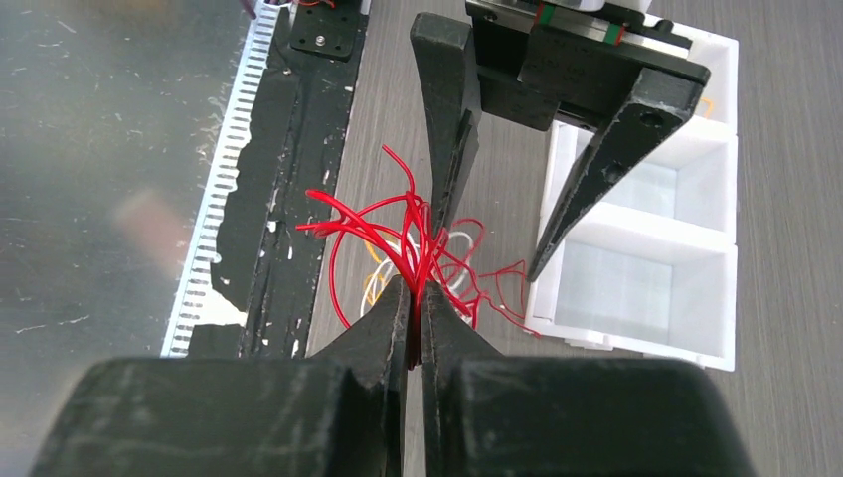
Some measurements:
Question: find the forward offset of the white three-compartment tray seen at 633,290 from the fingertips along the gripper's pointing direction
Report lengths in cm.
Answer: The approach depth from the fingertips to the white three-compartment tray seen at 633,290 is about 17.5 cm.

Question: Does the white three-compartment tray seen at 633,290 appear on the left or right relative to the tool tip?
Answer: Horizontally, the white three-compartment tray seen at 633,290 is offset from the gripper to the right.

